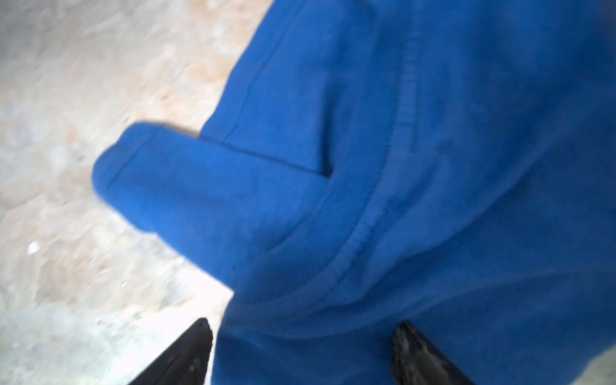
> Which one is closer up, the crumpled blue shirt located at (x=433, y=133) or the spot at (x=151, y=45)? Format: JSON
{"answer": "crumpled blue shirt located at (x=433, y=133)"}
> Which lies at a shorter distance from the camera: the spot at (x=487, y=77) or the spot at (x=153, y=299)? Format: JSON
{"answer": "spot at (x=487, y=77)"}
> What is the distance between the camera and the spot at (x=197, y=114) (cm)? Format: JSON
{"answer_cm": 11.8}
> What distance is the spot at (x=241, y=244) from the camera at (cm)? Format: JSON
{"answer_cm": 11.3}
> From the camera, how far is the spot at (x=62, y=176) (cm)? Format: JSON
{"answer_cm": 13.4}
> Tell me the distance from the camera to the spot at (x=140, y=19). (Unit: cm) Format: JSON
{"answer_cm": 12.0}
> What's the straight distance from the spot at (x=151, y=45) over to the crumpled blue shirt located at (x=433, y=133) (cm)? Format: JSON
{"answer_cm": 15.3}
